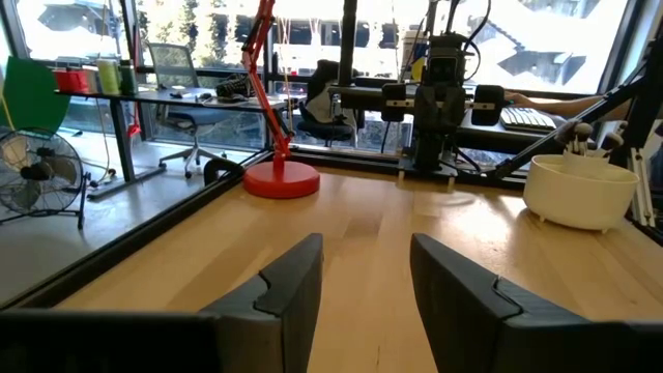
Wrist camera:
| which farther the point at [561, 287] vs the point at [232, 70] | The point at [232, 70]. |
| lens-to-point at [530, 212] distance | 61.5 cm. |
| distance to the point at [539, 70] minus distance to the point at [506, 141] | 202.5 cm. |
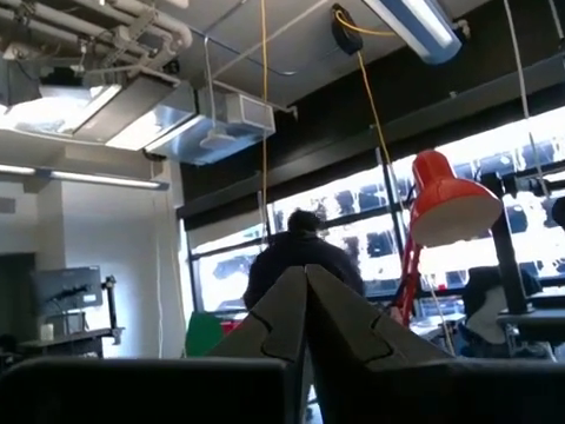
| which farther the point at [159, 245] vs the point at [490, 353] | The point at [159, 245]. |
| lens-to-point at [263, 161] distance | 422.7 cm. |
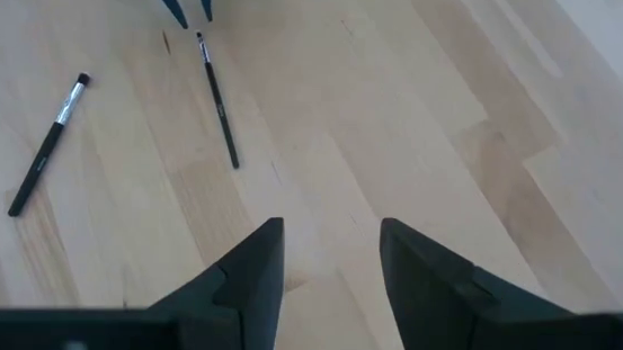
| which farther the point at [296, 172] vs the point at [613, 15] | The point at [613, 15]. |
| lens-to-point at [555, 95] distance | 35.5 cm. |
